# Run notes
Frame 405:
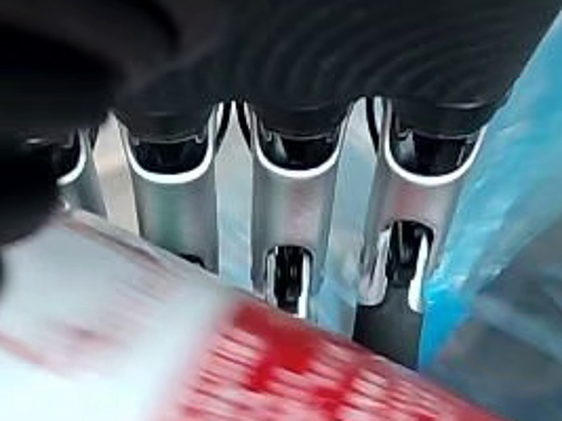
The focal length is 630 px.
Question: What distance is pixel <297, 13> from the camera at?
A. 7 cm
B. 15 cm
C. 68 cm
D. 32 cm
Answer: A.

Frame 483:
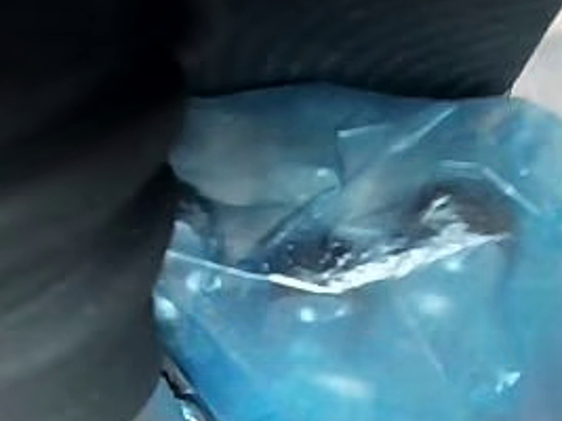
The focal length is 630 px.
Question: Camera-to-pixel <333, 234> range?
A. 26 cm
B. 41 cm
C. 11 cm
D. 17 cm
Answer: C.

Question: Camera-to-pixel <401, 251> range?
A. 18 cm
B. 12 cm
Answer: B.

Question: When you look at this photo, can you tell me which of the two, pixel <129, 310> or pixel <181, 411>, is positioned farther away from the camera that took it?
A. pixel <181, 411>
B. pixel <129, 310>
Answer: A.

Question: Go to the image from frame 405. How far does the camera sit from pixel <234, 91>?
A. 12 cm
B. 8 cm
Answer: B.

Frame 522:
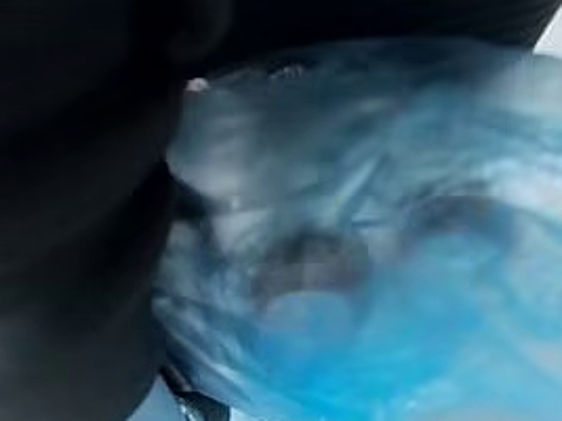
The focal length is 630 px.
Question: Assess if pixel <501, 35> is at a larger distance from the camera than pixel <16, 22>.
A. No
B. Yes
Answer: B.

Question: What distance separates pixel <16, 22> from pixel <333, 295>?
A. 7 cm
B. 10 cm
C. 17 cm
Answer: A.

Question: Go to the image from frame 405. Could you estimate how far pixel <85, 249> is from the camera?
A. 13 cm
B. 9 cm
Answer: B.

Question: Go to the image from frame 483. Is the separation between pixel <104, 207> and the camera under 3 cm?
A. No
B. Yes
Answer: A.

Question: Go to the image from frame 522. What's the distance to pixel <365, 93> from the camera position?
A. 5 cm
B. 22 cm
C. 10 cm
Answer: C.

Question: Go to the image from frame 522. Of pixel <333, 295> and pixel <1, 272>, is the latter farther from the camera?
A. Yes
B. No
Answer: B.

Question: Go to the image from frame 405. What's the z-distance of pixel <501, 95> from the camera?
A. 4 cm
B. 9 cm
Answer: B.

